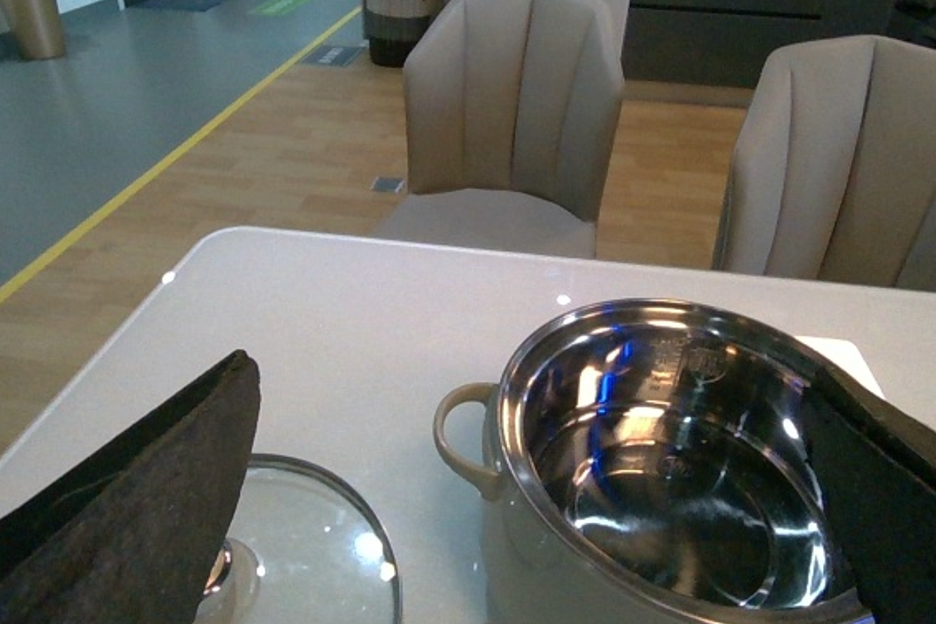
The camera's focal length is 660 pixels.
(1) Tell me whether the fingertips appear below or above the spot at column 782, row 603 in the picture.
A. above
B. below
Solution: A
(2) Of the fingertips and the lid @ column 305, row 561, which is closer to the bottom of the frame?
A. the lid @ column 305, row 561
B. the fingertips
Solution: A
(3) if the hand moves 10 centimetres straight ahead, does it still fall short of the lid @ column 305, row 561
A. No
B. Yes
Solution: B
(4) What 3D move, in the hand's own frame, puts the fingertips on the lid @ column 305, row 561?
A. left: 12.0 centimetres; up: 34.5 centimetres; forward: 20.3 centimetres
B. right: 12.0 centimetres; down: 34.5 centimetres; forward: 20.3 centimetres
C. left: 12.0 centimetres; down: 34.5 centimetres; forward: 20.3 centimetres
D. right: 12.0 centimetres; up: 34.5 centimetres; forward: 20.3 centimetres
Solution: C
